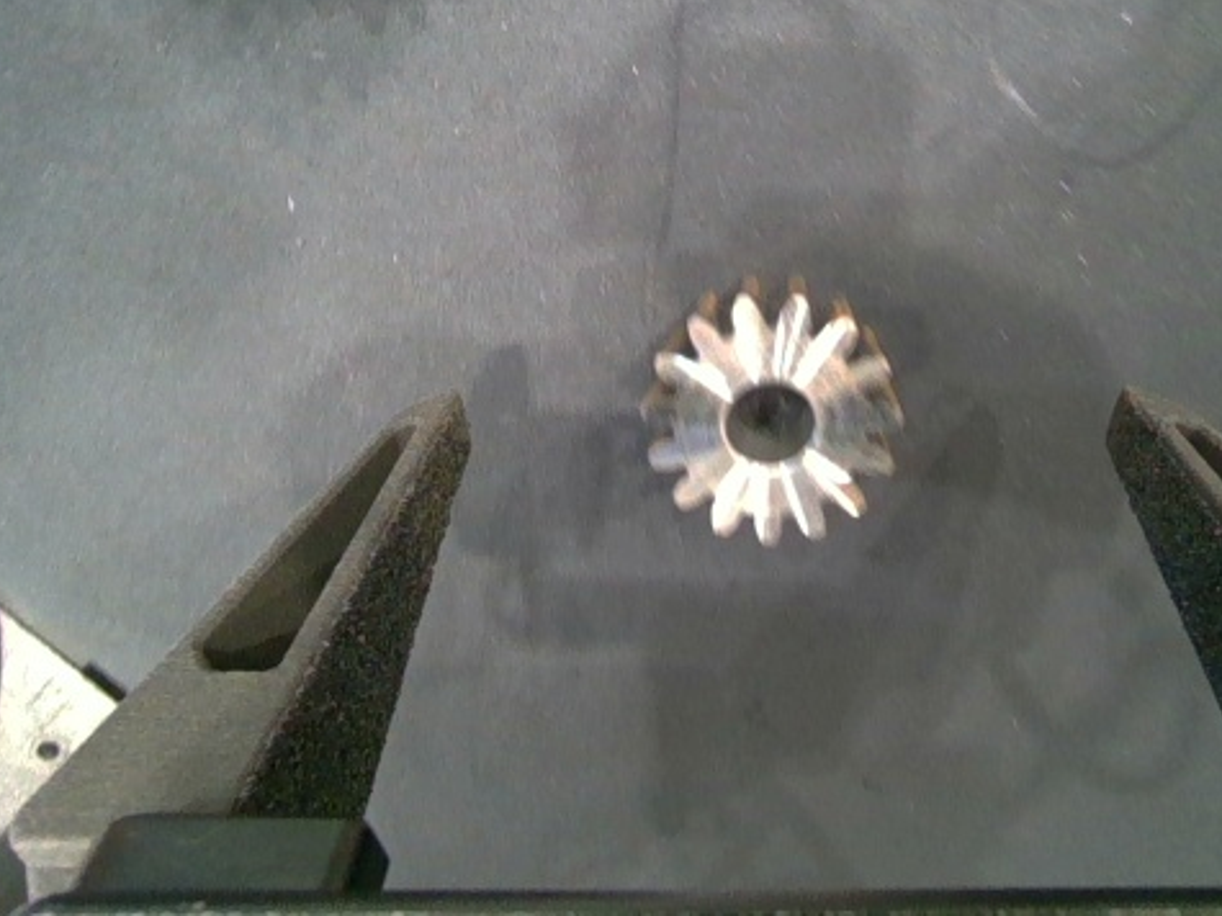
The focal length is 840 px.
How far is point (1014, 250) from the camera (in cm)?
14.8
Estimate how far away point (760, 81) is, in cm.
14.2
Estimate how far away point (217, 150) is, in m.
0.154
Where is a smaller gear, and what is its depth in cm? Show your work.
Position in the image: (770, 410)
Edges: (710, 500), (850, 310)
Size in pixels = √((850 - 710)² + (500 - 310)²) = 236 px
Physical size ≈ 3.9 cm
Depth = focal length · physical size / size in pixels = 840 · 3.9 / 236 = 13.9 cm
